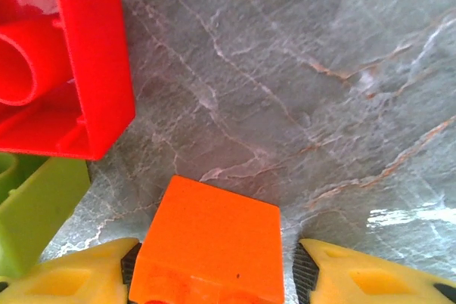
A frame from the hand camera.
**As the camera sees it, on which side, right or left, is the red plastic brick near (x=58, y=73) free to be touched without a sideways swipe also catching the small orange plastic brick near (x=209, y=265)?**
left

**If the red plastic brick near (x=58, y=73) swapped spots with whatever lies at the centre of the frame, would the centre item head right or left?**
left

